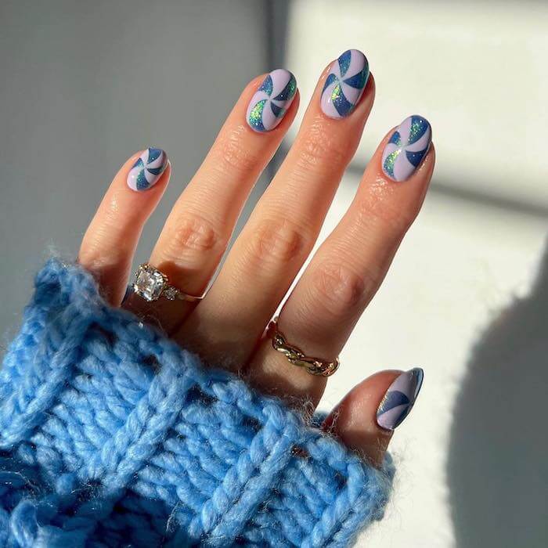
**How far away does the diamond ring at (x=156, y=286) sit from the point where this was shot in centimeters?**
24.5 centimeters

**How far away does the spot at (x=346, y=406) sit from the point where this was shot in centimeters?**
24.1 centimeters

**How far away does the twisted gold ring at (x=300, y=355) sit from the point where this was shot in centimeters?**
24.4 centimeters

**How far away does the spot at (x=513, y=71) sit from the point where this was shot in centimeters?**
31.2 centimeters

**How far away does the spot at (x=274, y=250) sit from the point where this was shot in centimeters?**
24.9 centimeters

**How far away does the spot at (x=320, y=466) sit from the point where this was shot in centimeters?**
22.4 centimeters

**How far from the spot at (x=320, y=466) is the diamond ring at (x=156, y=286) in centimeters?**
6.3 centimeters

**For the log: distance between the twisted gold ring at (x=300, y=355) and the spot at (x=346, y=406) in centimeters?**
1.8 centimeters

